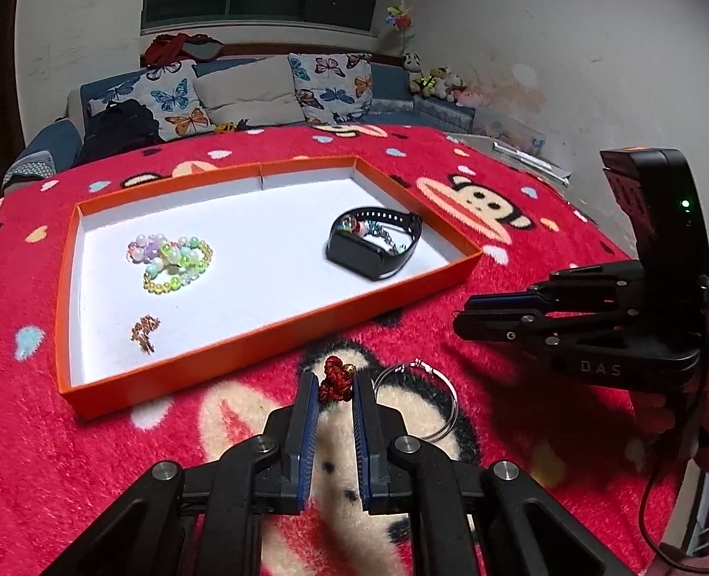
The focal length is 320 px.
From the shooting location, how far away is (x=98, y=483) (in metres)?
0.111

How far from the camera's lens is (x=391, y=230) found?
1.106 ft

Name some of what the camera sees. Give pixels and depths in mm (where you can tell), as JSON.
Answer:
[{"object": "orange tray", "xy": [253, 347], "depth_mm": 179}, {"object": "pastel bead bracelet", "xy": [172, 264]}, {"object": "black watch band", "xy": [375, 250]}]

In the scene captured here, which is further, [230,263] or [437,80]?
[437,80]

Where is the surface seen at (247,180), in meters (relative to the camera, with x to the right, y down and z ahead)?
(-0.118, -0.121, 0.333)

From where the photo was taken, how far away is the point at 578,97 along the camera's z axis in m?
1.553

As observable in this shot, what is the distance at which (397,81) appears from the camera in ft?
7.769

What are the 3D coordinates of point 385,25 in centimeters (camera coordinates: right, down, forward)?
(35.5, -269.2, 250.6)

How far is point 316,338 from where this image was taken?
0.213m

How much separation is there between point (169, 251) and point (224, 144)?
31.7 cm

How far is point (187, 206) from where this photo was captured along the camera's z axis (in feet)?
0.989

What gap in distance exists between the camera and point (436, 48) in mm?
2246

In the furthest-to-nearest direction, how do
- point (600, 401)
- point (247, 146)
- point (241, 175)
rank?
1. point (247, 146)
2. point (241, 175)
3. point (600, 401)

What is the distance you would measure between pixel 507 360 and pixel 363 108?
93.13 inches

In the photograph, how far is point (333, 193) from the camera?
0.376 metres

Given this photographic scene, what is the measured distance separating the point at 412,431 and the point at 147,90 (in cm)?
197.7

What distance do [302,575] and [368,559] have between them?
34 mm

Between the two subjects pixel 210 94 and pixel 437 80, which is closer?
pixel 210 94
